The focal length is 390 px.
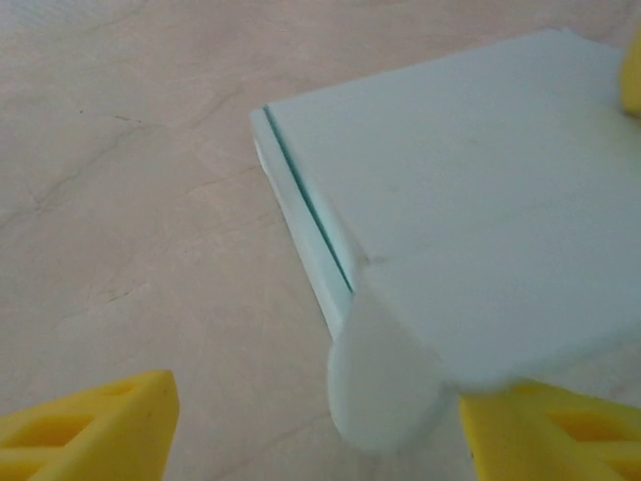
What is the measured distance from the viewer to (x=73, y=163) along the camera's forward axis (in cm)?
20.6

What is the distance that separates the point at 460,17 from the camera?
269 millimetres

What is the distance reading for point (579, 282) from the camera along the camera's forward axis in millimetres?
86

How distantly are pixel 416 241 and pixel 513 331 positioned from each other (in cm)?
3.1

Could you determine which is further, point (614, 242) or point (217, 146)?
point (217, 146)

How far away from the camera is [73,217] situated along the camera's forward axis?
18.6 cm

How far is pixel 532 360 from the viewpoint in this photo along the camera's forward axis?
7.5cm

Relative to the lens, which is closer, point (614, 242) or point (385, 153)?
point (614, 242)

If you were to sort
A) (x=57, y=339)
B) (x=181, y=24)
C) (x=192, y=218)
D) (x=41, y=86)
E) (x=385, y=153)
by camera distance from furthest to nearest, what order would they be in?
(x=181, y=24) → (x=41, y=86) → (x=192, y=218) → (x=57, y=339) → (x=385, y=153)

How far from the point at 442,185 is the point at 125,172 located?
161 mm

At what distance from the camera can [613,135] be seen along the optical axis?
11.9 cm

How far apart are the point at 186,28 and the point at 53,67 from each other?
0.09 meters

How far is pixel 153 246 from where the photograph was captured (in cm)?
17.6

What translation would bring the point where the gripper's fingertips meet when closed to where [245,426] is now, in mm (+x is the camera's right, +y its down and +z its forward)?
(-24, 28, 42)

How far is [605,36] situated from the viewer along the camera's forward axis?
0.25m

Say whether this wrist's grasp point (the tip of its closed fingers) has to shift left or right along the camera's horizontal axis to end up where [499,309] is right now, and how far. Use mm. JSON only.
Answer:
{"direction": "right", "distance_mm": 38}

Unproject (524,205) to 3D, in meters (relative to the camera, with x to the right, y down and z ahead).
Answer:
(0.055, -0.010, 0.103)

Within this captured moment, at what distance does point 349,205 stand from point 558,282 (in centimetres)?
5.5

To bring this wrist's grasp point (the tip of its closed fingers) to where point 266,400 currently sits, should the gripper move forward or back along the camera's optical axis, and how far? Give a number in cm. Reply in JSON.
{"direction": "forward", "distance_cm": 4.6}

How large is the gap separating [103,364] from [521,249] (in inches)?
5.80

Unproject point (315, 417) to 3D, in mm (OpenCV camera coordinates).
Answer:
(0, 61, 135)

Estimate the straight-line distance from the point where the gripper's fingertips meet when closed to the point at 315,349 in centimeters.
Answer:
5.6

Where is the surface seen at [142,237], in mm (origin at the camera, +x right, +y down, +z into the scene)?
(-78, -2, 179)

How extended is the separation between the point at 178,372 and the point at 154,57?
0.686 ft

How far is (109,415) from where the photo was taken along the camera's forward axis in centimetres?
6.9

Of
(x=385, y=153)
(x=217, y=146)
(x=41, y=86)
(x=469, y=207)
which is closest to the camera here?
(x=469, y=207)

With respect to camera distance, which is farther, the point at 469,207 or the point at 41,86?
the point at 41,86
